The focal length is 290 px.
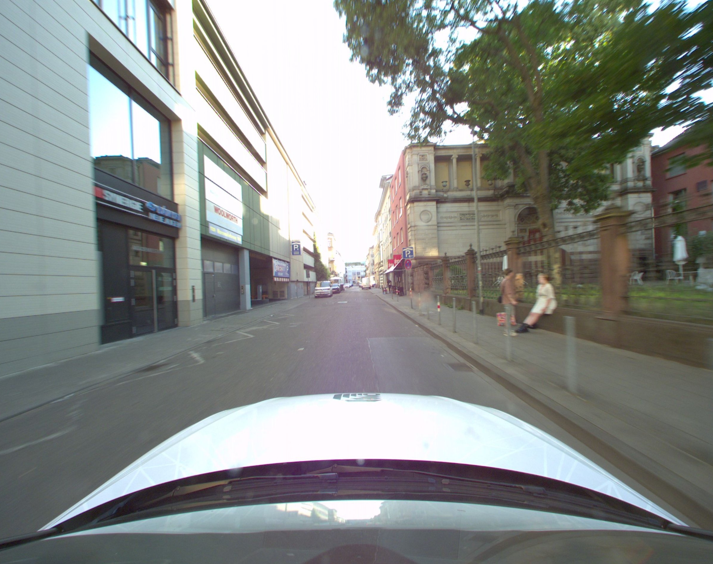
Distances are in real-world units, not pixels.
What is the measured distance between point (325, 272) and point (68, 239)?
4326 centimetres

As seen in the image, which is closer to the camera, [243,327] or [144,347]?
[144,347]

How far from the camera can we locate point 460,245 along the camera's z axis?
24985 millimetres

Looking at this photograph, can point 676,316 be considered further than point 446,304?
No

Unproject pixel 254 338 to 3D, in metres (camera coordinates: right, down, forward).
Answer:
(-3.11, 1.68, 8.68)

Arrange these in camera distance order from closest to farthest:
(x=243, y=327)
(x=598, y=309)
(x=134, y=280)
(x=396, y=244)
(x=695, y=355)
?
(x=695, y=355) → (x=598, y=309) → (x=134, y=280) → (x=243, y=327) → (x=396, y=244)

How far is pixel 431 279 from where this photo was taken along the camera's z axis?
19.1 m

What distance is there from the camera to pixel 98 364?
20.3 ft

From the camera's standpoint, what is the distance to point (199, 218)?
1267cm

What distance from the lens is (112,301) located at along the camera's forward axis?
8.47 metres

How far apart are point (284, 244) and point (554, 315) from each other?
82.4ft

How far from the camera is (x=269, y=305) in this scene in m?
21.4

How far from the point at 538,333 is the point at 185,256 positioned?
12439mm

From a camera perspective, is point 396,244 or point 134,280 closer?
point 134,280

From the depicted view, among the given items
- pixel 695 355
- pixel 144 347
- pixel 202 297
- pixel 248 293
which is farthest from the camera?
pixel 248 293

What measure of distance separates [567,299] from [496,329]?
176cm

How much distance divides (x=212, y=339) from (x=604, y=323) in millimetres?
10005

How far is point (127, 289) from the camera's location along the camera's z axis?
907cm

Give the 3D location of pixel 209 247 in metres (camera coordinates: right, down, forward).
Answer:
(-7.75, -1.80, 15.05)

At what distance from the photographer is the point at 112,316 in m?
8.52

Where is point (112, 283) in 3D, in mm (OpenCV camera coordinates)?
(-7313, 30, 8499)

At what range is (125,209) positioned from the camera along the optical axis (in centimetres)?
886

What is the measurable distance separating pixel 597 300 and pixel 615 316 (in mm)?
521
